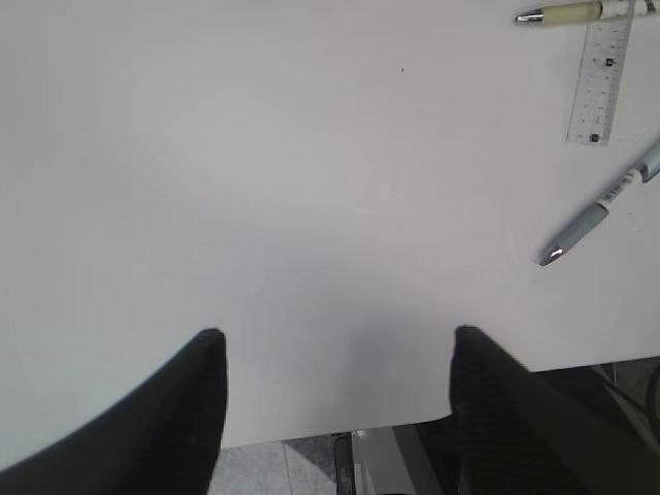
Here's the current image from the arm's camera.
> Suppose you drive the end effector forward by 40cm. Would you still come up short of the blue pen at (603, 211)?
no
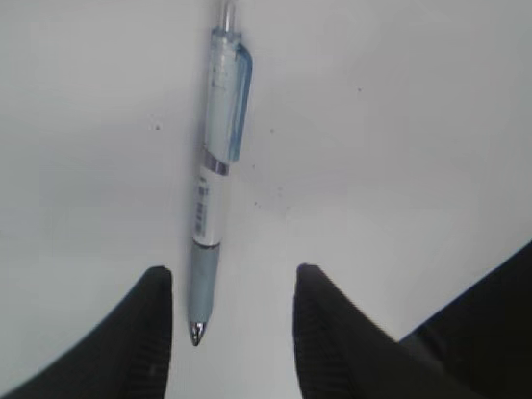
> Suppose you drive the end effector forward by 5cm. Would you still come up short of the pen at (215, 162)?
yes
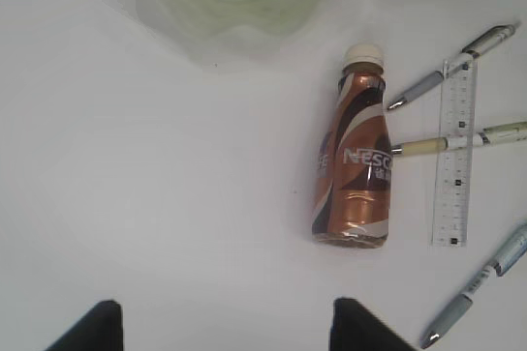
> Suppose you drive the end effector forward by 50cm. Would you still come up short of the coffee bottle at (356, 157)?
no
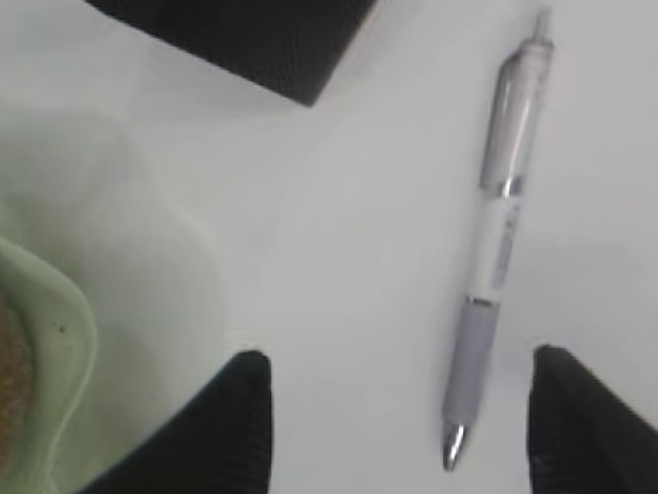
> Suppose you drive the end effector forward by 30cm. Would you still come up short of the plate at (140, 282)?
no
